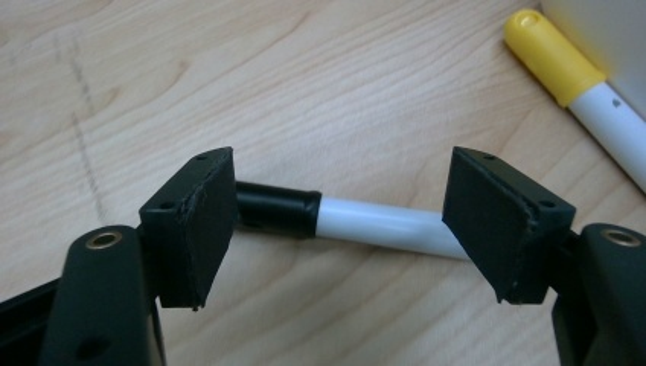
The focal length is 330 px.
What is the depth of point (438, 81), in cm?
15.0
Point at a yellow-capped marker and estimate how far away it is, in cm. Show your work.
Location: (555, 61)
Opposite edges: (510, 18), (582, 90)
Apparent size = sqrt((582 - 510)^2 + (90 - 18)^2) = 102 px
Real size: about 4.4 cm
Distance from the camera = focal length * real size / apparent size = 330 * 4.4 / 102 = 14.2 cm
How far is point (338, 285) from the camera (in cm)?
12.0
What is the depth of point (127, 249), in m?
0.067
